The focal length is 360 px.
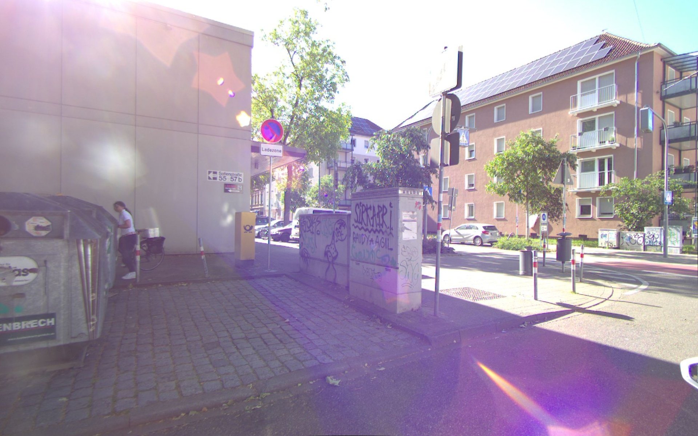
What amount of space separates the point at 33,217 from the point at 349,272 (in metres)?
4.49

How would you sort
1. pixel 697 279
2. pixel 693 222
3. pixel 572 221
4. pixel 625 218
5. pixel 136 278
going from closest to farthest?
pixel 136 278, pixel 697 279, pixel 693 222, pixel 625 218, pixel 572 221

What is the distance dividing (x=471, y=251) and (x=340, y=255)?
35.3ft

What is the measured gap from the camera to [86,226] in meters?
3.53

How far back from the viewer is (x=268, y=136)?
910cm

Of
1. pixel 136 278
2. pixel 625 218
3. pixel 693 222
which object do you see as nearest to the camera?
pixel 136 278

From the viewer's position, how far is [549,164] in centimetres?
2015

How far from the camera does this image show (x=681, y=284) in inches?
328

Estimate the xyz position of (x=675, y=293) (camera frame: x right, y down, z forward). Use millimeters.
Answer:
(6637, 1425, 7340)

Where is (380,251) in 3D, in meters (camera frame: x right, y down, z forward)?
(0.46, 0.48, 5.75)

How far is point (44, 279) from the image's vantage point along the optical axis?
10.6ft

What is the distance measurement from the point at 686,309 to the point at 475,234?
17.4 meters

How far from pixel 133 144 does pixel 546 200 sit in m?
25.3

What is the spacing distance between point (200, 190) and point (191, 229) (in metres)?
1.22

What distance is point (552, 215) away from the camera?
24488mm

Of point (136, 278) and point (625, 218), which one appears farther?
point (625, 218)

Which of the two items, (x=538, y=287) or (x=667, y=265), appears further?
(x=667, y=265)

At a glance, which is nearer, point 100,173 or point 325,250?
point 325,250

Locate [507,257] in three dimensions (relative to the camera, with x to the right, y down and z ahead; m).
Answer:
(6.13, 1.38, 14.08)

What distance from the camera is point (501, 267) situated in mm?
10329

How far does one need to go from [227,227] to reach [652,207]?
2281 centimetres

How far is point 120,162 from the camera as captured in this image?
10.1 metres

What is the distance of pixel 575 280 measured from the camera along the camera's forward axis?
8.48 metres
